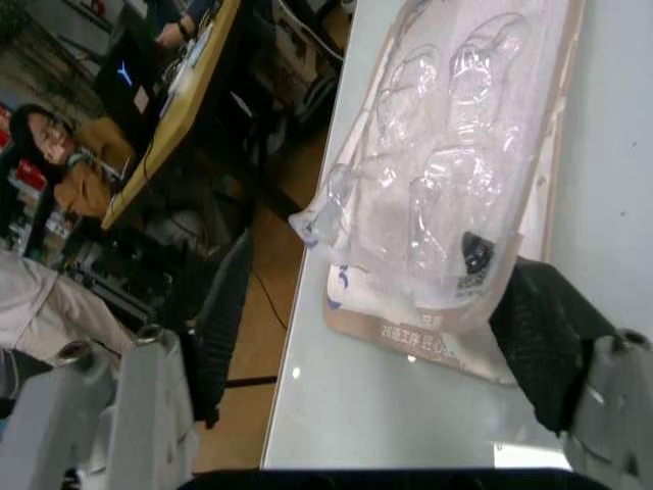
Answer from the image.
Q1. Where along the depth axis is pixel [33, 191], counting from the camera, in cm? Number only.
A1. 207.3

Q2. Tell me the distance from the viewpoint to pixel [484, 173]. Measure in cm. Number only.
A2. 13.3

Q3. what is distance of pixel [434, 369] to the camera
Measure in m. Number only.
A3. 0.122

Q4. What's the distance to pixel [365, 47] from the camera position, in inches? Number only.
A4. 9.9

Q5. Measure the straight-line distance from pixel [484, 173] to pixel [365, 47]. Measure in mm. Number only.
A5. 154

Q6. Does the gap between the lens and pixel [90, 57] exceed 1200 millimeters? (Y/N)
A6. Y

